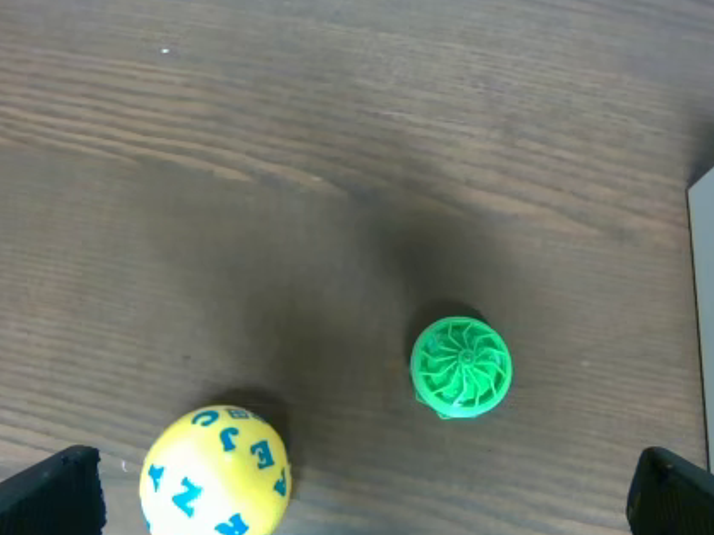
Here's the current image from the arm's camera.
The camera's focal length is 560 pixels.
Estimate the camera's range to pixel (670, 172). Close to 0.36 m.
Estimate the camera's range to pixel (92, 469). Close to 0.10 m.
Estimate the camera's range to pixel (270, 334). Close to 0.31 m.
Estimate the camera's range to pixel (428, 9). Close to 0.41 m.
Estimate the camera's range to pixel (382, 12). Close to 0.41 m.
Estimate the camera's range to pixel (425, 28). Close to 0.41 m.
